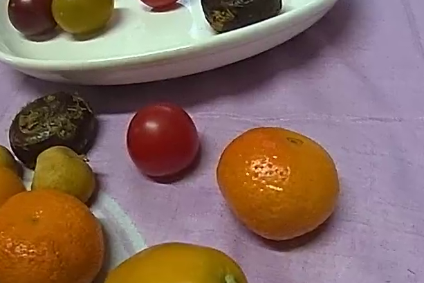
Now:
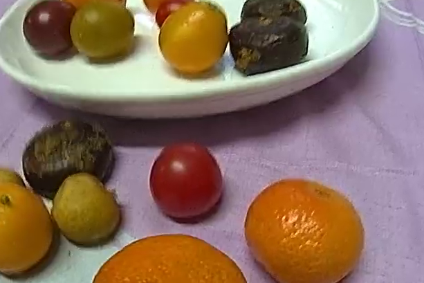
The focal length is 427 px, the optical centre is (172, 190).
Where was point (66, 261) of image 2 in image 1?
hidden
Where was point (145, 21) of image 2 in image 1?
out of view
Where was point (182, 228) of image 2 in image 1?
[162, 187]
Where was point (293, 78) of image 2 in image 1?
[267, 32]
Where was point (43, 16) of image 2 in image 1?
out of view
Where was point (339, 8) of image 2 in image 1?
out of view
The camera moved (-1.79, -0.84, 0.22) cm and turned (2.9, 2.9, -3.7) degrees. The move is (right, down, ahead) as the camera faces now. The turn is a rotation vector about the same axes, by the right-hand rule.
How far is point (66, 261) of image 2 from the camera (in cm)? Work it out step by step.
Same point in image 1: hidden, so can't triangulate
Estimated depth: about 17.1 cm
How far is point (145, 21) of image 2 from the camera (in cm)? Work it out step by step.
Same point in image 1: out of view, so can't triangulate
Estimated depth: about 29.1 cm
